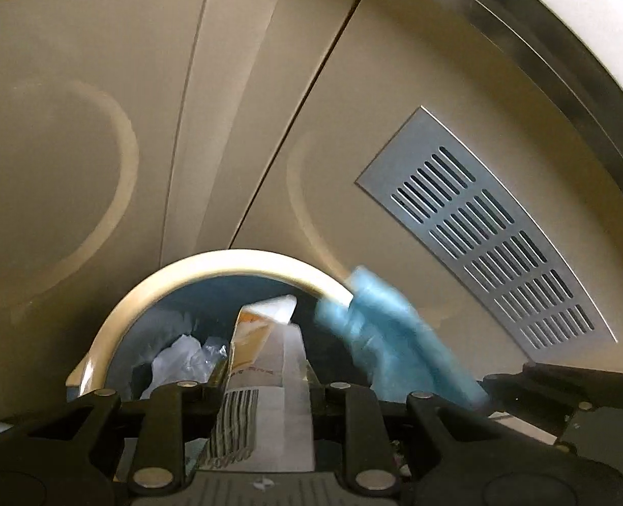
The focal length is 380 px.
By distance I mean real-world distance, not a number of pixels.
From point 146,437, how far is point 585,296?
0.926 feet

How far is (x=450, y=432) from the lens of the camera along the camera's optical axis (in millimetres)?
80

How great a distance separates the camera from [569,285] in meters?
0.226

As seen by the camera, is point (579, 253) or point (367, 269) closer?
point (579, 253)

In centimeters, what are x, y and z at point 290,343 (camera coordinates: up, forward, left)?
(-3.1, 12.8, 0.7)

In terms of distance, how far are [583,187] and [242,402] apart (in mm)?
216

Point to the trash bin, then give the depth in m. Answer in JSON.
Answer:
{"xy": [156, 293], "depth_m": 0.301}

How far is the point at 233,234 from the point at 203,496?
0.375m

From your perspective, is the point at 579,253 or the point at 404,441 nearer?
the point at 404,441

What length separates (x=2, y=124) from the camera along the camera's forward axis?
0.094 meters

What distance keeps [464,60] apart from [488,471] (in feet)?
0.641

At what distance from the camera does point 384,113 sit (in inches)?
8.98

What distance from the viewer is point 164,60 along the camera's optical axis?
0.159 meters

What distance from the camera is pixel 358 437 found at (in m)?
0.075

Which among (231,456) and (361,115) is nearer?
(231,456)

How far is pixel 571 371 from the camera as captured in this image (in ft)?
0.557

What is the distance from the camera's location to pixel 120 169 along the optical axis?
197 millimetres

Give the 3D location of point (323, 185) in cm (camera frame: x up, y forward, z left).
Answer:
(5.4, 30.1, -1.0)
